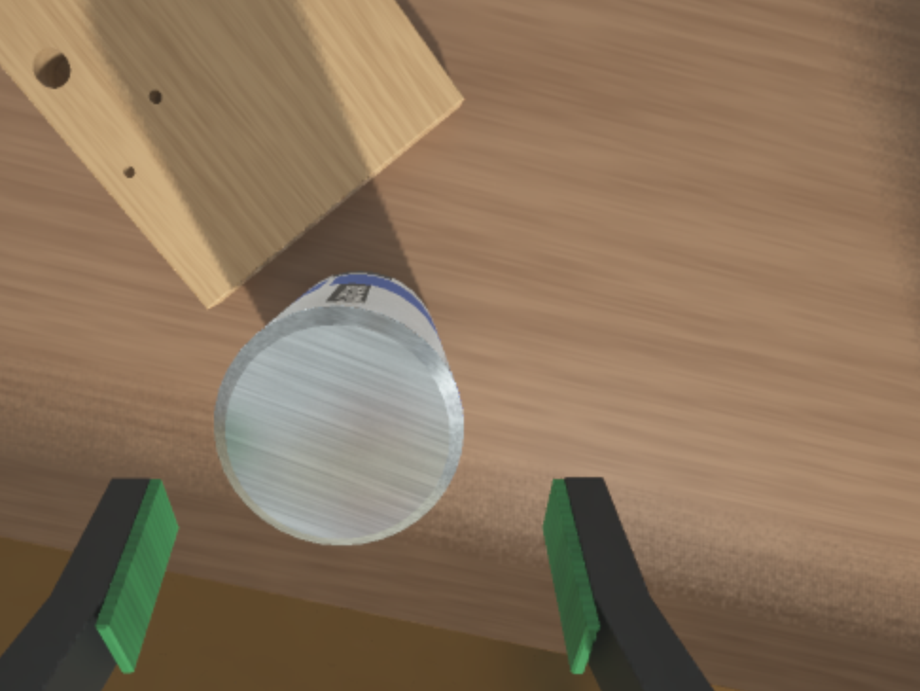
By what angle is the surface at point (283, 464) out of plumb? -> 90°
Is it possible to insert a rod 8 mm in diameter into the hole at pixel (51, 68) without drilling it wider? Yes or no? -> Yes
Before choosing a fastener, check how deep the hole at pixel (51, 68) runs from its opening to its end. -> 17 mm
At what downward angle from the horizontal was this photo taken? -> 78°
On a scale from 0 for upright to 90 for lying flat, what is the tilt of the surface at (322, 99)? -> 90°
